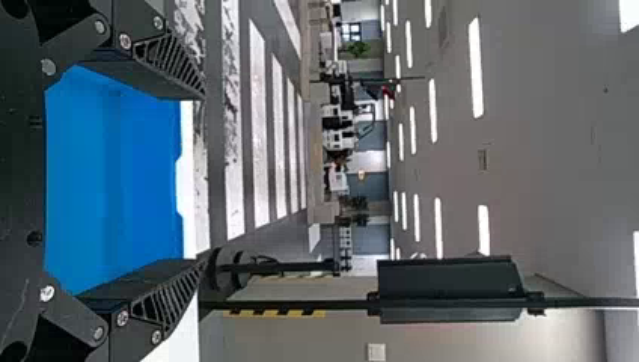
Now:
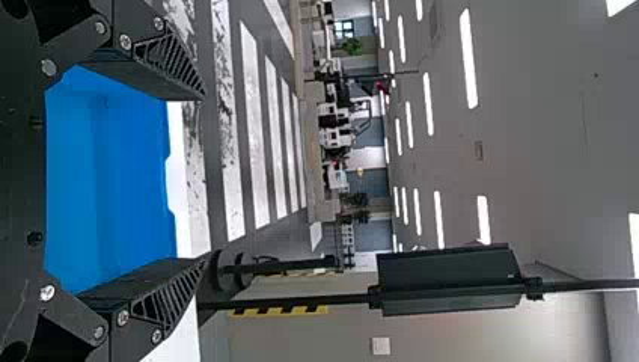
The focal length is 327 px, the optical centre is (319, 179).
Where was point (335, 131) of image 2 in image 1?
[338, 134]
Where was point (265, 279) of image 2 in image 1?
[263, 280]
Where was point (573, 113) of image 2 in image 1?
[580, 128]
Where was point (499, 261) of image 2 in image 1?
[501, 274]
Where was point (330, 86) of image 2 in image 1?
[335, 88]
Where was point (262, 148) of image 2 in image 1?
[266, 147]
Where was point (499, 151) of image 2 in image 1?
[503, 162]
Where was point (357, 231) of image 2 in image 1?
[355, 234]
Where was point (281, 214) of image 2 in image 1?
[280, 215]
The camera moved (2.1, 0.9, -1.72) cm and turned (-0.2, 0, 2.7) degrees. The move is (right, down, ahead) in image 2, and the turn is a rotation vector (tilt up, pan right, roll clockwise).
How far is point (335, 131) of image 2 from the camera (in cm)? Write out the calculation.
Match in image 1: (338, 134)
Lens distortion: small
With the camera's turn undone = (338, 134) rotated by (0.2, 0, -2.7) degrees = (336, 132)
Shift in x = 336 - 335 = 1 px, too small to triangulate
Depth by eye ≈ 968.2 cm
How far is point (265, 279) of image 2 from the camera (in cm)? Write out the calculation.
Match in image 1: (263, 280)
Lens distortion: small
With the camera's turn undone = (263, 280) rotated by (0.2, 0, -2.7) degrees = (268, 281)
Shift in x = 268 - 265 = 3 px, too small to triangulate
Depth by eye ≈ 317.1 cm
